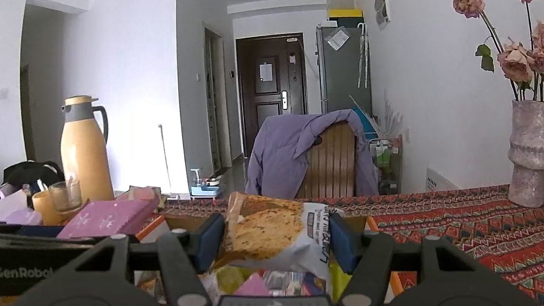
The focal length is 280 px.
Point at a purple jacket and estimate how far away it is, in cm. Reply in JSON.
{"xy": [278, 166], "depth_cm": 122.8}
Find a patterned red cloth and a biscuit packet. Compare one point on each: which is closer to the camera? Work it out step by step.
Patterned red cloth: at (491, 222), depth ~ 41.6 cm
Biscuit packet: at (271, 234), depth ~ 13.0 cm
Compare the depths: 13.0 < 41.6
Closer: biscuit packet
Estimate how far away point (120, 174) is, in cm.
293.9
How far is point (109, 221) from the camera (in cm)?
16.8
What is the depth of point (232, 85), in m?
4.524
